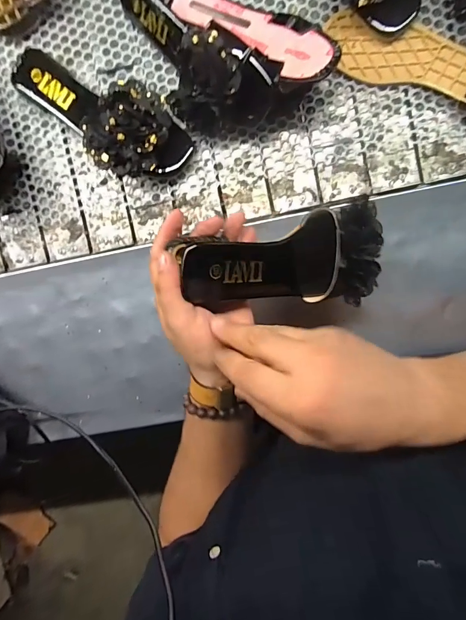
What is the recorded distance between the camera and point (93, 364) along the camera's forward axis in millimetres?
506

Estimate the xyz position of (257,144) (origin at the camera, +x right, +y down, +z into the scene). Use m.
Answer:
(0.036, -0.223, 0.458)

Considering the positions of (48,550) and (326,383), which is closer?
(326,383)

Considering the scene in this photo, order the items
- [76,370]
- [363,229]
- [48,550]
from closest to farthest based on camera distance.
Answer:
[363,229] → [76,370] → [48,550]

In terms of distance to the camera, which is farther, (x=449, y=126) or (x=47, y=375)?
(x=47, y=375)

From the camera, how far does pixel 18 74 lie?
46.0cm

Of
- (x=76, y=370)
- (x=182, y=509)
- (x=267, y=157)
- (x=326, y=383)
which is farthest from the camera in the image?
(x=76, y=370)

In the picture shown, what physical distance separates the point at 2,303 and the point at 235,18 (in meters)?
0.487

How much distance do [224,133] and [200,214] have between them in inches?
4.37

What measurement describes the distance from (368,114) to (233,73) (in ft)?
0.599

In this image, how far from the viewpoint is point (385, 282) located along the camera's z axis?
1.468 feet

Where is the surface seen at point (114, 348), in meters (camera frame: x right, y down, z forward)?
(-0.161, 0.052, 0.497)

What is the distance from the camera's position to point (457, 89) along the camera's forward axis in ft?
1.313

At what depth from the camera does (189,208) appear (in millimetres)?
485

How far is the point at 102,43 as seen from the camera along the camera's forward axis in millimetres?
469

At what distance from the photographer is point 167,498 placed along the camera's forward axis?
42.5cm

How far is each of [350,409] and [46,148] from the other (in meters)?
0.522

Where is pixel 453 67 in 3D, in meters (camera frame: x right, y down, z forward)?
(0.272, -0.298, 0.398)

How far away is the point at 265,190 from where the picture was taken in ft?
1.533

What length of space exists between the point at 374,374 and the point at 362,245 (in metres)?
0.152

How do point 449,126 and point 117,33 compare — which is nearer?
point 449,126

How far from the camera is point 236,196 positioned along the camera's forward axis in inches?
18.69

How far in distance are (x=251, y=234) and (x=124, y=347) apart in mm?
254
